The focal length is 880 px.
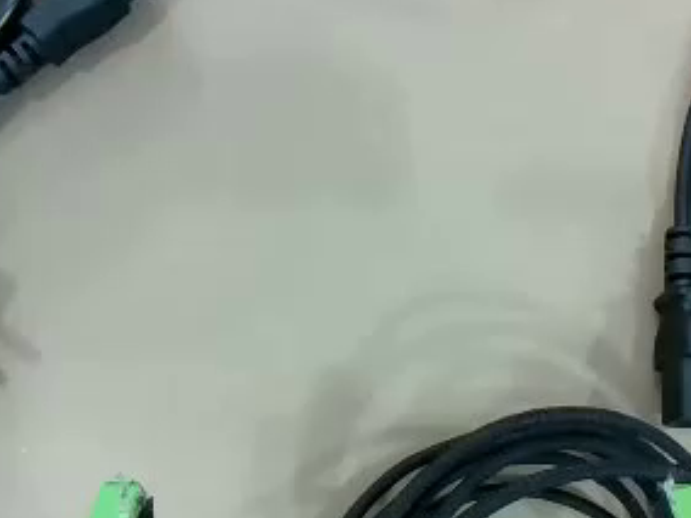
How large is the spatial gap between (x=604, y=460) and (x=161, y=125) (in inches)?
6.40

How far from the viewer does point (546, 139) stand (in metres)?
0.276

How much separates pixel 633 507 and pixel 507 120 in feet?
0.416

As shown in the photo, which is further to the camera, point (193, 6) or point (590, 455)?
point (193, 6)

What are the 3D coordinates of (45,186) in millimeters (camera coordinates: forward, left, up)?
(252, 89, 22)

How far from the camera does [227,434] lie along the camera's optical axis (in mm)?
250

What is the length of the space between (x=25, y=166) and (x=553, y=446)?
0.571 feet

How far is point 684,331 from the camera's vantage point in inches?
9.96

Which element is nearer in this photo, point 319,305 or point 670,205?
point 319,305

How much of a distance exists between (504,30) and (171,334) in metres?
0.142

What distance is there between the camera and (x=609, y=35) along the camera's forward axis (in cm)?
28.5

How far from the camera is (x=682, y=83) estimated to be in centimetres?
28.6

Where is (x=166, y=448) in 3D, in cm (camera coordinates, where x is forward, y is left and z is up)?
(24.7, 5.1, -5.4)

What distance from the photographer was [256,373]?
9.98 inches

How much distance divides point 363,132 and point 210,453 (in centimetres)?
10.5

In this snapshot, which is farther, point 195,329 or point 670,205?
point 670,205

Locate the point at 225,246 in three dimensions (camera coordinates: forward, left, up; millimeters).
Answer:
(257, 35, 4)

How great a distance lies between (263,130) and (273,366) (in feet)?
0.230

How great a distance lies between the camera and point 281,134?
26.4cm

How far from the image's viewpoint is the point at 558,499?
0.256 metres

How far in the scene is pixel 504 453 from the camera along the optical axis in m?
0.244
